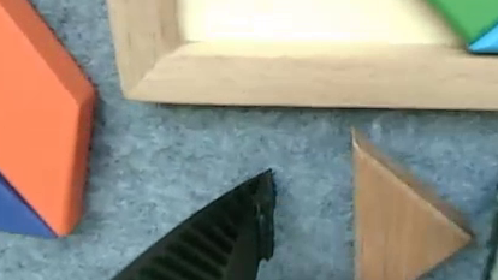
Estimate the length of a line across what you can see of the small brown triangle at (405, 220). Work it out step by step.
Physical span: about 2.3 cm
Endpoints: (354, 221), (464, 219)
Span in the image = sqrt((464 - 354)^2 + (221 - 219)^2) = 110 px
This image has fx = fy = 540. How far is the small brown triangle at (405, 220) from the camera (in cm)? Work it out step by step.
Distance = focal length * physical span / span in the image = 540 * 2.3 / 110 = 11.3 cm
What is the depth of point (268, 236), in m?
0.119
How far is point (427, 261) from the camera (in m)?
0.118
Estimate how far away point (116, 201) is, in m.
0.123
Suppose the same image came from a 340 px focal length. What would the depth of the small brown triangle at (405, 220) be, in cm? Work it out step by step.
Distance = focal length * physical span / span in the image = 340 * 2.3 / 110 = 7.1 cm
